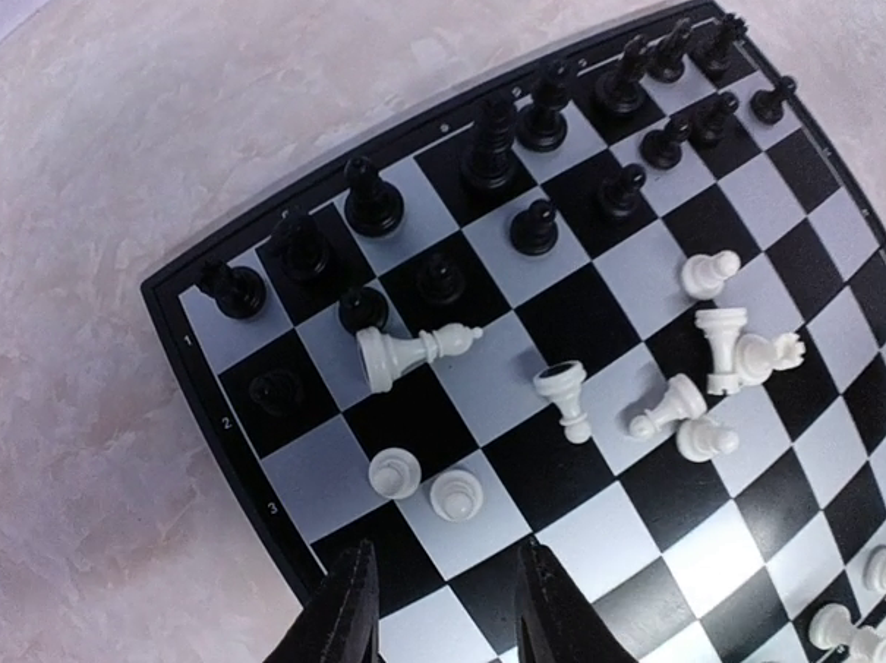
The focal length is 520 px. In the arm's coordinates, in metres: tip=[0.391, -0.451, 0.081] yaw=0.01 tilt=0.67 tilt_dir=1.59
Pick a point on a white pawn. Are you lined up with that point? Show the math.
White pawn: at (683, 403)
Where the gripper would land if it went straight down: (446, 518)
Offset right in the image ~ 0.073 m
Offset up in the image ~ 0.031 m
Image right, in the arm's axes = (cos(yaw), sin(yaw)) = (cos(0.01), sin(0.01)) = (1.000, 0.010)
Image up, in the arm's axes = (-sin(yaw), cos(yaw)) = (-0.010, 1.000)
Move = offset right * image right + offset up * image up = 0.073 * (1.000, 0.010) + 0.031 * (-0.010, 1.000) = (0.073, 0.032) m
Target = tip + move = (0.391, -0.451) + (0.073, 0.032) = (0.464, -0.419) m
Length of the move = sqrt(0.073**2 + 0.032**2) = 0.080 m
Lined up (within 0.02 m)? 0.080 >= 0.02, so no
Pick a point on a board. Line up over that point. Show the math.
Board: at (709, 561)
Where the gripper would land if it went straight down: (446, 518)
Offset right in the image ~ 0.090 m
Offset up in the image ~ -0.024 m
Image right, in the arm's axes = (cos(yaw), sin(yaw)) = (cos(0.01), sin(0.01)) = (1.000, 0.010)
Image up, in the arm's axes = (-sin(yaw), cos(yaw)) = (-0.010, 1.000)
Move = offset right * image right + offset up * image up = 0.090 * (1.000, 0.010) + (-0.024) * (-0.010, 1.000) = (0.090, -0.023) m
Target = tip + move = (0.391, -0.451) + (0.090, -0.023) = (0.481, -0.474) m
Length of the move = sqrt(0.090**2 + (-0.023)**2) = 0.093 m
Lined up to begin with (within 0.02 m)? 0.093 >= 0.02, so no
